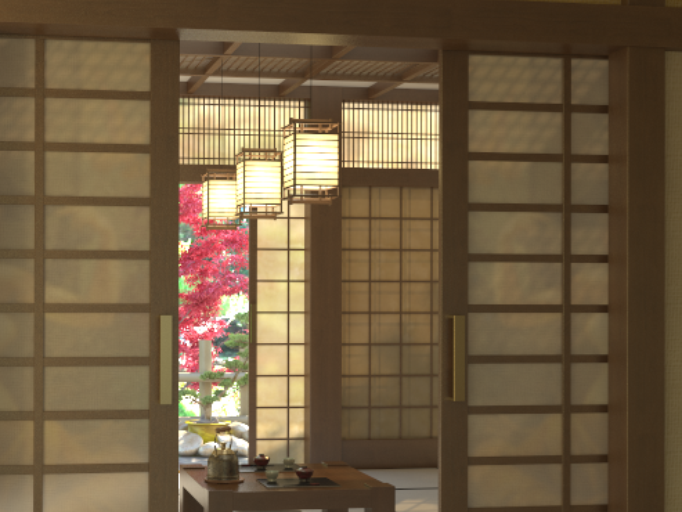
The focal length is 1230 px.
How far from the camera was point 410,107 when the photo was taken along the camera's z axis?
995 centimetres

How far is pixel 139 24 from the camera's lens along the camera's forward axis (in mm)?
3943

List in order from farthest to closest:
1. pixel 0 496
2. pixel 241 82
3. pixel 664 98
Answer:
pixel 241 82 > pixel 664 98 > pixel 0 496

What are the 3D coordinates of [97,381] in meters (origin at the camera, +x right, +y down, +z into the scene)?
(-0.82, 0.42, 4.07)

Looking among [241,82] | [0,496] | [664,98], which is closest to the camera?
[0,496]

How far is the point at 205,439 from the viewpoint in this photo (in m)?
11.3

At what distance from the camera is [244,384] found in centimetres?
1153

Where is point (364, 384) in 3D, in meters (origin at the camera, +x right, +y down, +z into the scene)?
(0.18, 1.01, 9.77)

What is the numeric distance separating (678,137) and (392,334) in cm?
547

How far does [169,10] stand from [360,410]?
6.16 meters

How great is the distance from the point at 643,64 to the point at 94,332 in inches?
83.5

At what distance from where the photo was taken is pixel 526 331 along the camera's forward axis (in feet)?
14.7

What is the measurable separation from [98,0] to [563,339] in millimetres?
2026

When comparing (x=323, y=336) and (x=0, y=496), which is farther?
(x=323, y=336)

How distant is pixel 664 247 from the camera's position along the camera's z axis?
445 cm

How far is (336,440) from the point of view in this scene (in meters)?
9.60

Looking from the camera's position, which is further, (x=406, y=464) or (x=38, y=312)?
(x=406, y=464)

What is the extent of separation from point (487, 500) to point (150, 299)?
4.61ft

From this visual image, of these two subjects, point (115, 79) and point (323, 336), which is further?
point (323, 336)

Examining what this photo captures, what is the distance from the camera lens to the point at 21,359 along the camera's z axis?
157 inches

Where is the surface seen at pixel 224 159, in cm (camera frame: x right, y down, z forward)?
(-90, -75, 951)

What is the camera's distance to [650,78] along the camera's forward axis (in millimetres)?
4453

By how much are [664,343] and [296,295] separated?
5.52m
